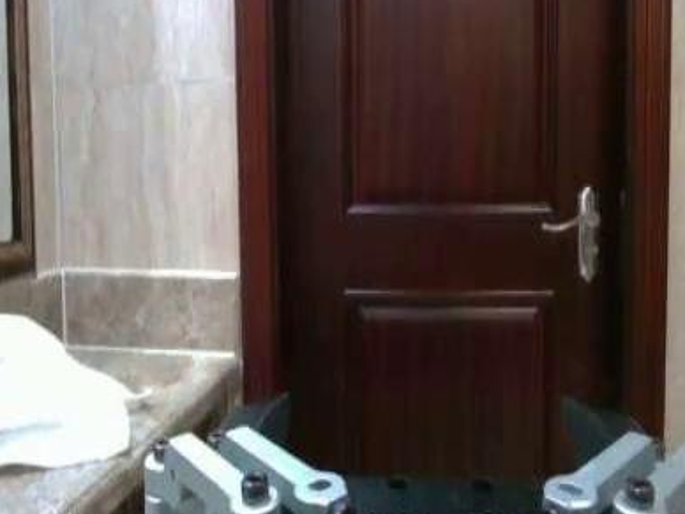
Estimate the distance between the camera and the surface at (101,302). -> 4.1 ft
From where the camera stands, is the surface at (32,511) or the surface at (444,163) closer? -> the surface at (32,511)
So how far away from us is the surface at (244,23) in this picture? -> 3.7 ft
Depth estimate for the surface at (553,279), please. -> 3.9 ft
Depth estimate for the surface at (96,311), please. -> 4.1 ft
What is the depth value of the surface at (200,318)? -> 4.0 ft
Estimate how far the surface at (244,23) lies from the surface at (32,511) in the physical scene. -> 2.4 ft
